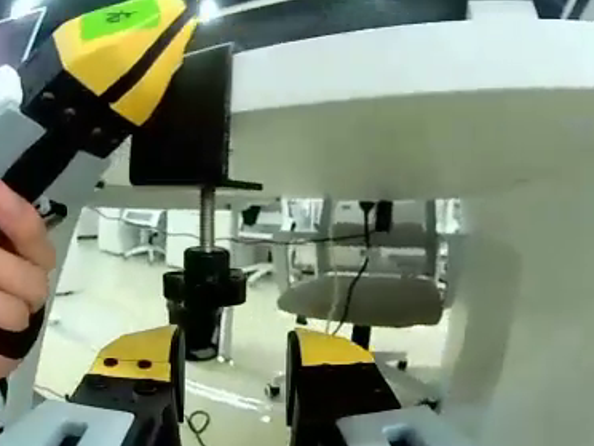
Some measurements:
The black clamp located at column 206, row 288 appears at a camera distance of 14.0 cm.
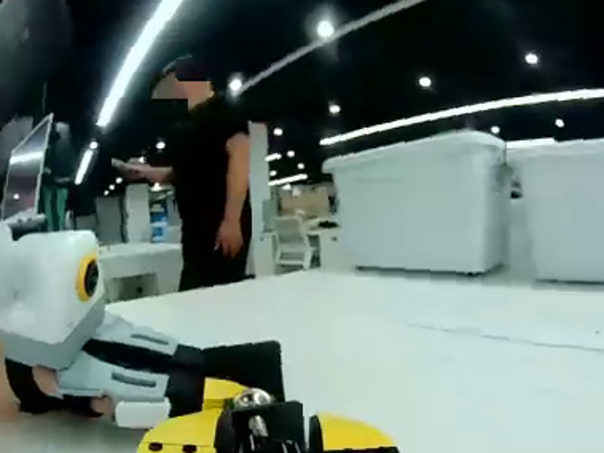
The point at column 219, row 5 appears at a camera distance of 264.0 cm.
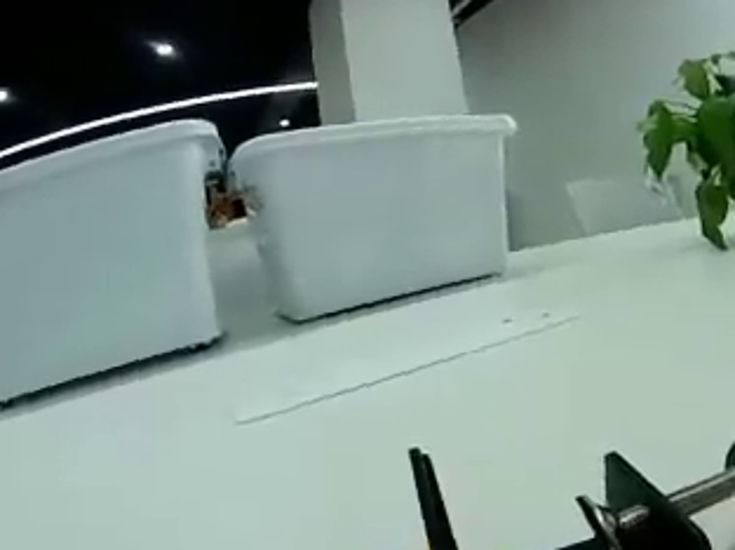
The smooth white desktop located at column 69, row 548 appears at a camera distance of 17.7 cm.
